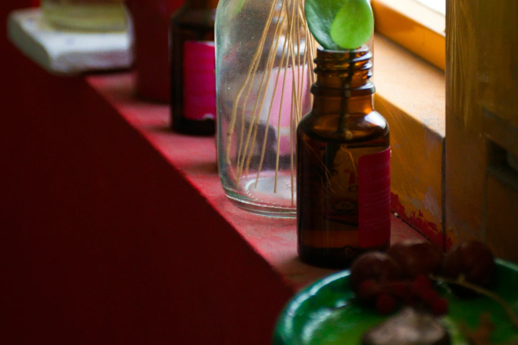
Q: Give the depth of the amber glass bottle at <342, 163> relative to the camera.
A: 55.4 cm.
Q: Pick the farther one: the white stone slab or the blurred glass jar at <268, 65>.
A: The white stone slab.
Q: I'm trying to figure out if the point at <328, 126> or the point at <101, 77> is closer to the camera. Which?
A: The point at <328, 126>.
